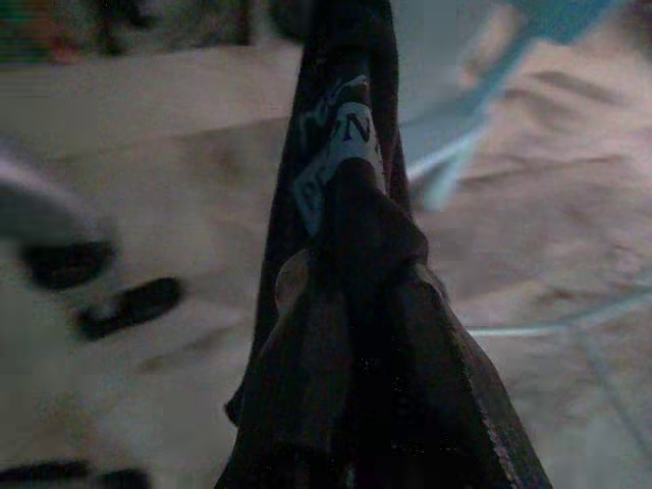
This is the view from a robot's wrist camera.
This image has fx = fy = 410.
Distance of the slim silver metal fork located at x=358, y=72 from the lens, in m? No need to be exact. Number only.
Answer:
Not in this picture
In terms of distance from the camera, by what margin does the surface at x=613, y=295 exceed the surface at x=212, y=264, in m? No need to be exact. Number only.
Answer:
0.13
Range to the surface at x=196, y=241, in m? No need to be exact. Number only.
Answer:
0.87
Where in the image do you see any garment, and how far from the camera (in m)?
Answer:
x=346, y=307, 0.07 metres
